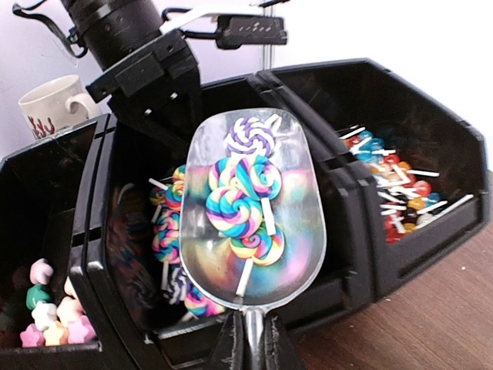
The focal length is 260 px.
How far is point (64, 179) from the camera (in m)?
0.20
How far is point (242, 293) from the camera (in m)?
0.09
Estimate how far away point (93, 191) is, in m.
0.12
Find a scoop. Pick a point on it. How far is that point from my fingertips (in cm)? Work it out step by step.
Where the fingertips would meet: pixel (254, 323), depth ≈ 9.2 cm
Scoop: pixel (214, 269), depth ≈ 9.9 cm
Forward = object depth − fingertip depth = 9.9 − 9.2 = 0.7 cm
Right of the fingertips ≈ -1.6 cm
Down from the fingertips ≈ -2.1 cm
Straight-line distance = √(forward² + right² + down²) = √(0.7² + (-1.6)² + (-2.1)²) = 2.7 cm
